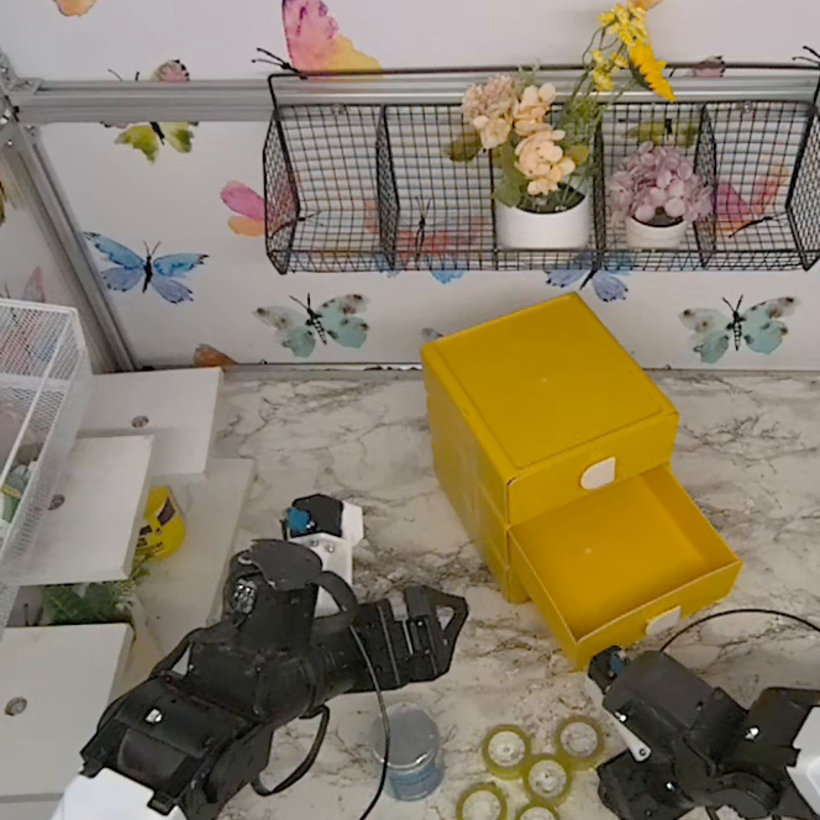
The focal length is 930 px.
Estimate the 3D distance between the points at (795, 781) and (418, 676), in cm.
26.7
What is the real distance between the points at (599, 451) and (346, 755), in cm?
38.7
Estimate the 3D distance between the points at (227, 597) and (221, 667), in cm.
4.5
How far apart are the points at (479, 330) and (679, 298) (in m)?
0.339
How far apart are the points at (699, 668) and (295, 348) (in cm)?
67.9
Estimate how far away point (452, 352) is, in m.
0.951
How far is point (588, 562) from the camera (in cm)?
96.4
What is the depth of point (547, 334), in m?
0.967
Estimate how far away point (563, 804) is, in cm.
87.8
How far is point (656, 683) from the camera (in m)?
0.674
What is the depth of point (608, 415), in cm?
89.8
